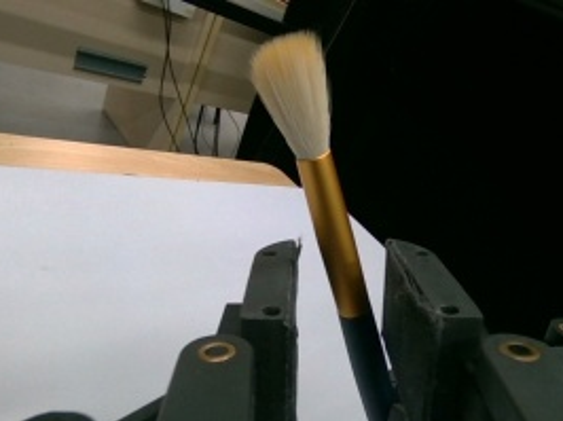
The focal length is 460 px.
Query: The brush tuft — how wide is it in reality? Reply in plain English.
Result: Width-wise, the brush tuft comes in at 1 cm.
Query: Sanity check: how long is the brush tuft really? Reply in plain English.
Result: Tip to tip, the brush tuft measures about 2 cm.
